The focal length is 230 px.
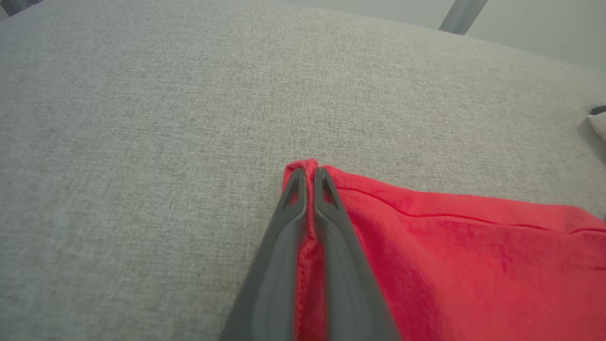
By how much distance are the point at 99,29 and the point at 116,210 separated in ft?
0.555

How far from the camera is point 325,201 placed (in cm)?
8.9

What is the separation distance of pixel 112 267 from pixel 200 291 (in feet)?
0.119

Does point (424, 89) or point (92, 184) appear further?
point (424, 89)

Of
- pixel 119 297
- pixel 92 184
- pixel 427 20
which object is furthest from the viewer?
pixel 427 20

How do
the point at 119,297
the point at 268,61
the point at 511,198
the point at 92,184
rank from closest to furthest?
the point at 119,297 < the point at 92,184 < the point at 511,198 < the point at 268,61

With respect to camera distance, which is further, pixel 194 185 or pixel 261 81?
pixel 261 81

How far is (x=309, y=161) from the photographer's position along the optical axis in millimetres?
109

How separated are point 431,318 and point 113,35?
0.263m

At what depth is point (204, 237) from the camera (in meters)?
0.096

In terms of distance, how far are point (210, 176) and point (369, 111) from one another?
0.340ft

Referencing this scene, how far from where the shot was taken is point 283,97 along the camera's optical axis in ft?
0.483

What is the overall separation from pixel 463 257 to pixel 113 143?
0.583 ft

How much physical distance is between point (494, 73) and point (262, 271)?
25.8 centimetres

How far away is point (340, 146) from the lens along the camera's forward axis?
0.130 m

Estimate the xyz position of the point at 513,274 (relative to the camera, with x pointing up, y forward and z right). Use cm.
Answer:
(-5.0, 9.9, 9.4)

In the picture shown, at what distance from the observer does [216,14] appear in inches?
7.91

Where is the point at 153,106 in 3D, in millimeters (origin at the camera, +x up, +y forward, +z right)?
(32, 131, -87)

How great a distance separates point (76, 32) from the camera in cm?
17.0

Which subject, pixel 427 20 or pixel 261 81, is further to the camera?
pixel 427 20

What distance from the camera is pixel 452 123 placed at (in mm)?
153

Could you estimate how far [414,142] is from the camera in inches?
5.47

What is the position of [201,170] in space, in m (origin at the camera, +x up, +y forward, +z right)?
(-0.004, 0.113, -0.050)
